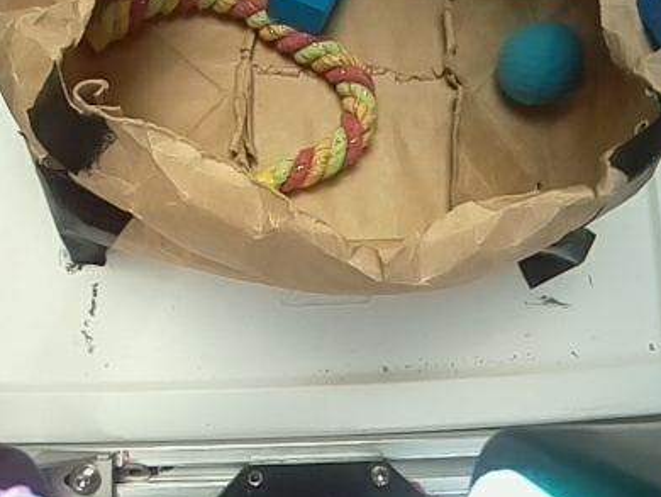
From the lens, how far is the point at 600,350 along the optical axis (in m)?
0.297

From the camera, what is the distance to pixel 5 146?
27.8cm

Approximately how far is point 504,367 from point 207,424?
0.151 meters

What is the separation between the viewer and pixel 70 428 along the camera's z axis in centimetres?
25.9

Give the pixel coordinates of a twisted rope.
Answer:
(302, 55)

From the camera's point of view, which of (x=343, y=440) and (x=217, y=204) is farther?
(x=343, y=440)

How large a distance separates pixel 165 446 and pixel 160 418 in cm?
1.5

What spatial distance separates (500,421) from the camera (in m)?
0.285

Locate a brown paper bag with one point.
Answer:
(288,233)

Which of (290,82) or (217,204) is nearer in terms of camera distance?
(217,204)

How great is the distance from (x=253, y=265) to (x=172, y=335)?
11.2 cm

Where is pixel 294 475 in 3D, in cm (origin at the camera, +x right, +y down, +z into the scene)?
(-1.6, 10.8, 26.2)

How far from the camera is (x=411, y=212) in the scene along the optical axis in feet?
0.961

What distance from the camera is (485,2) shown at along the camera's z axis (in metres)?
0.314

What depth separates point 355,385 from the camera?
27.9 centimetres

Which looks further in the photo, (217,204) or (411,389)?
(411,389)

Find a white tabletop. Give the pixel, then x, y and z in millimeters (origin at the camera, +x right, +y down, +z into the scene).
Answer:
[319,362], at (-5, 56, 279)

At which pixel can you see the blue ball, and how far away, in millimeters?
[539,65], 282 millimeters

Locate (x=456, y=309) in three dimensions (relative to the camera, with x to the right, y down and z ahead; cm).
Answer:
(6.3, 3.1, 29.1)

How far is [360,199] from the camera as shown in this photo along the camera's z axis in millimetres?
291

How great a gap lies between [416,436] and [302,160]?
147 millimetres
